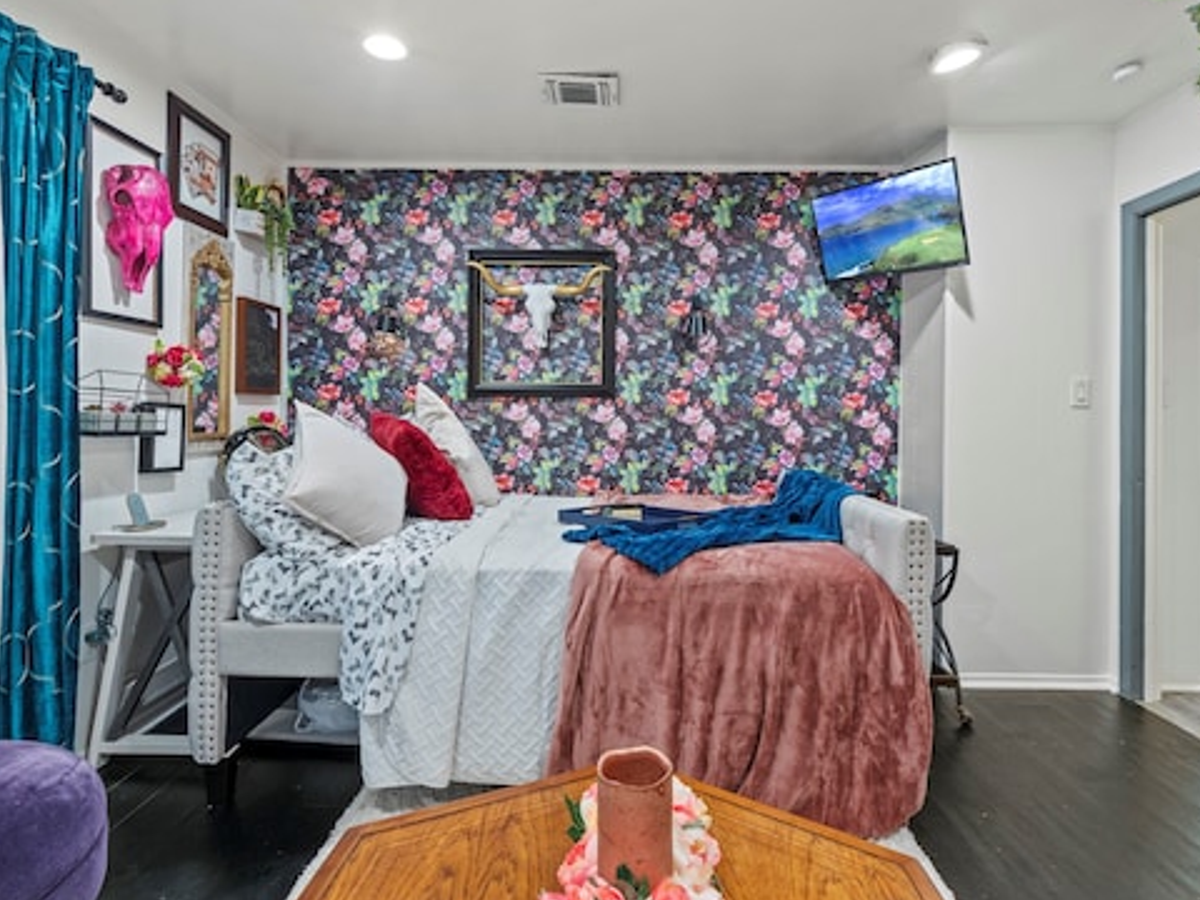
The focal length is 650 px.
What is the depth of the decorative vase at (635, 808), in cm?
76.3
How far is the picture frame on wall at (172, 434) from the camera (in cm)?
237.5
